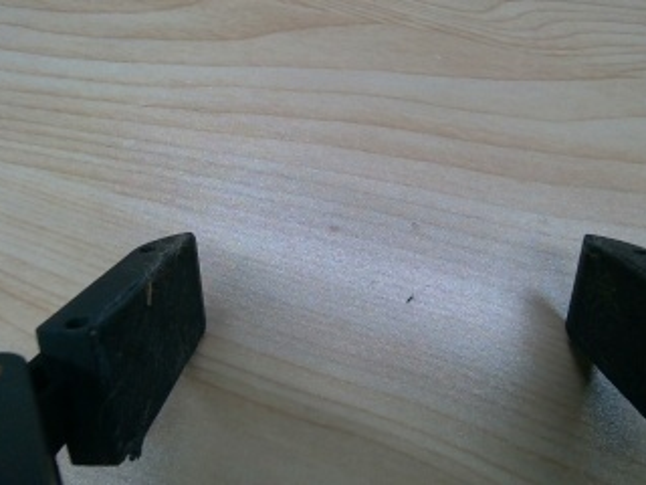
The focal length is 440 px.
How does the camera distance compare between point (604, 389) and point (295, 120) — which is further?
point (295, 120)

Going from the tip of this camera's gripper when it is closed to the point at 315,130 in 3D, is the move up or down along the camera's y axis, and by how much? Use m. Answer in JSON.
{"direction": "up", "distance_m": 0.038}

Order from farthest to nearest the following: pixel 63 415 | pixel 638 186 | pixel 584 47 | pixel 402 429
pixel 584 47 > pixel 638 186 > pixel 402 429 > pixel 63 415

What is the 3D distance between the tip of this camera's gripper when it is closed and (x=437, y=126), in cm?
4.5

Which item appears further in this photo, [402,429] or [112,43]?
[112,43]

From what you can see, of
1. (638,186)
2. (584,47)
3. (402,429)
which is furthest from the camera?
(584,47)

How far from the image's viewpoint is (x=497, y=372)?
0.092 m

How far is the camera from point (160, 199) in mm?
117

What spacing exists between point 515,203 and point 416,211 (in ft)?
0.085

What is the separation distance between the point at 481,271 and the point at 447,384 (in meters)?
0.028

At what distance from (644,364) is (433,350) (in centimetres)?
4.0

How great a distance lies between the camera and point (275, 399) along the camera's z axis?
0.304ft

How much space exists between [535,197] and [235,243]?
0.078 m

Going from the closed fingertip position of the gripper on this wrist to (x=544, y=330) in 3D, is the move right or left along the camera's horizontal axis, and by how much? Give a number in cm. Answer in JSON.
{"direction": "right", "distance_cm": 3.4}

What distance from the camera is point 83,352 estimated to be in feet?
0.184

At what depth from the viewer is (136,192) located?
118 mm

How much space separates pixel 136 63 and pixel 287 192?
0.070 meters

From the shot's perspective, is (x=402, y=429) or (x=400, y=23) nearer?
(x=402, y=429)

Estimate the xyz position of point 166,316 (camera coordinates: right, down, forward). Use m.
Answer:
(-0.026, 0.012, 0.074)

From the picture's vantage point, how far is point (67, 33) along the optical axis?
0.149m

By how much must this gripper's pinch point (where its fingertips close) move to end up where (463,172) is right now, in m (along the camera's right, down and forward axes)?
(0.022, -0.025, 0.004)

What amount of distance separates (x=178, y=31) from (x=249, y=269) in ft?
0.298

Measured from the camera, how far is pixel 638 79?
12.8cm

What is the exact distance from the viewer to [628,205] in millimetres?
109

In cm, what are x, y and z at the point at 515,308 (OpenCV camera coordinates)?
(4.4, 1.5, 9.8)

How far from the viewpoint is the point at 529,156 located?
117mm

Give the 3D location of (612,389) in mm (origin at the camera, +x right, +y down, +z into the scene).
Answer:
(61, 31, 89)
